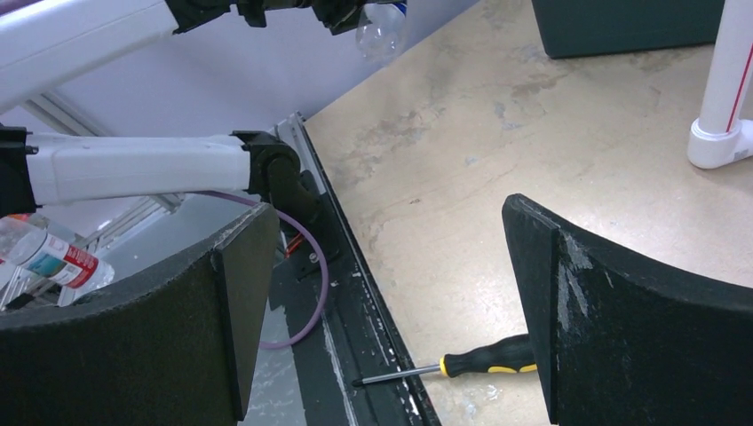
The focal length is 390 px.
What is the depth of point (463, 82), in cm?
61.8
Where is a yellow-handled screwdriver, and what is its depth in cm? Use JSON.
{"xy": [505, 357], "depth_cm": 33.5}
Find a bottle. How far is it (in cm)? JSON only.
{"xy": [32, 248], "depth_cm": 60.9}
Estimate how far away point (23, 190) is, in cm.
32.8
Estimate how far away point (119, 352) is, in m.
0.065
